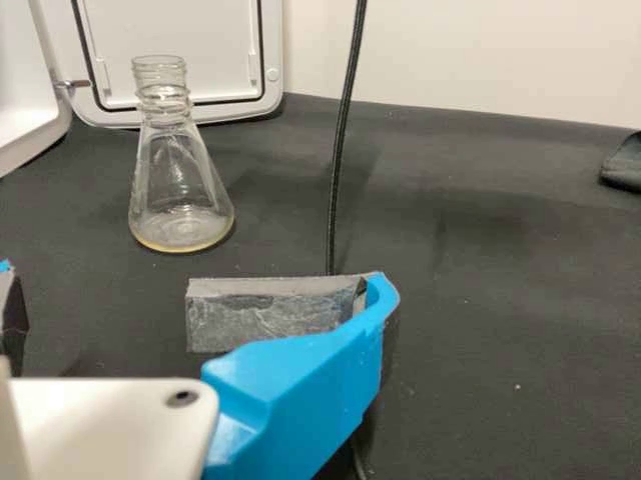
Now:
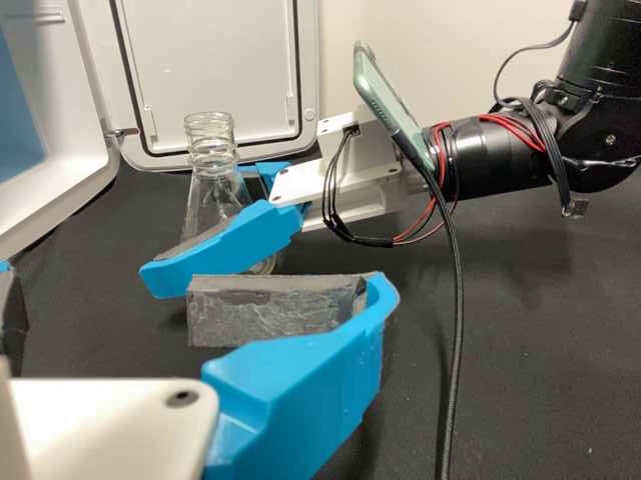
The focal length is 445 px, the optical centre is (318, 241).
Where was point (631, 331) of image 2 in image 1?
[564, 281]
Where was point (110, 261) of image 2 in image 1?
[58, 213]
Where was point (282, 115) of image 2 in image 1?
[244, 74]
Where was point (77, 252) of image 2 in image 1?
[23, 204]
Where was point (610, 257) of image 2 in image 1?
[552, 216]
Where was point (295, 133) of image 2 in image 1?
[258, 94]
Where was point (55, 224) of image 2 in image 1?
[2, 174]
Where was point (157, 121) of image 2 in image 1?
[110, 73]
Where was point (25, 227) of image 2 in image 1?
out of view
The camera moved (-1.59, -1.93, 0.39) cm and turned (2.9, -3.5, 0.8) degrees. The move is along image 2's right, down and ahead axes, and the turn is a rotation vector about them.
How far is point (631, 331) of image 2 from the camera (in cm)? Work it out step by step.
Match in image 1: (564, 281)
Lens distortion: small
Corrected for the turn = (564, 281) rotated by (-2.9, 3.5, -0.8) degrees = (603, 302)
Disparity in y = 302 − 331 = -29 px
Pixels from centre = 302 − 241 = 61 px
Depth = (focal length × move down − pixels from centre × move ahead) / disparity = (445 × (-1.93) − 61 × 0.39) / (-29) = (-858.85 − 23.79) / (-29) = -882.64 / (-29) = 30.4 cm
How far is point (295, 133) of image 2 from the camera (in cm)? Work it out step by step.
Match in image 1: (258, 94)
Lens distortion: small
Corrected for the turn = (258, 94) rotated by (-2.9, 3.5, -0.8) degrees = (284, 120)
Disparity in y = 120 − 133 = -13 px
Pixels from centre = 120 − 241 = -121 px
Depth = (focal length × move down − pixels from centre × move ahead) / disparity = (445 × (-1.93) − (-121) × 0.39) / (-13) = (-858.85 − (-47.19)) / (-13) = -811.66 / (-13) = 62.4 cm
